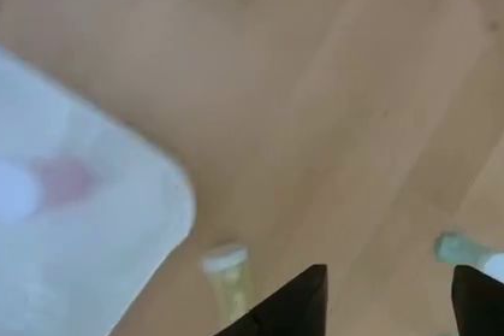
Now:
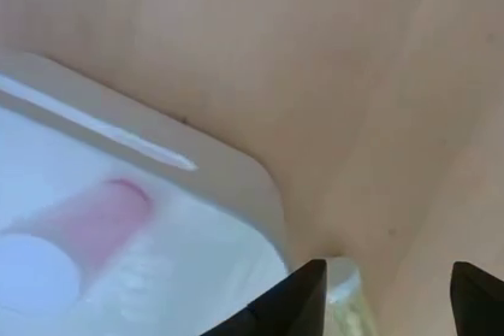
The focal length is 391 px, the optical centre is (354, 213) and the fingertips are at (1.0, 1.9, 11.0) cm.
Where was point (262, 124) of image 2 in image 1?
[188, 136]
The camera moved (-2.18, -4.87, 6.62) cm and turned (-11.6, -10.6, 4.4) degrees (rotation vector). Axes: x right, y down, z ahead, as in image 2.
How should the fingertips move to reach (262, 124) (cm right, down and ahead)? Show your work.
Same point in image 1: (188, 136)
Lens distortion: small
With the camera's turn undone = (188, 136) rotated by (11.6, 10.6, -4.4) degrees = (253, 67)
Parallax in y = 67 - 124 = -57 px
Pixels from centre = 67 - 213 = -146 px
Depth = (focal length * move down - pixels from centre * move ahead) / parallax = (391 * (-4.87) - (-146) * 6.62) / (-57) = (-1904.17 - (-966.52)) / (-57) = -937.65 / (-57) = 16.4 cm
Right of the camera = (x - centre x) * depth / focal length = (262 - 354) * 16.4 / 391 = -3.9 cm
Down from the camera = (y - centre y) * depth / focal length = (124 - 213) * 16.4 / 391 = -3.7 cm
From the fingertips = (right, down, depth) - fingertips = (-3.9, -3.7, 16.4) - (1.0, 1.9, 11.0) = (-4.9, -5.6, 5.4) cm
Would the fingertips close on that exact spot? no
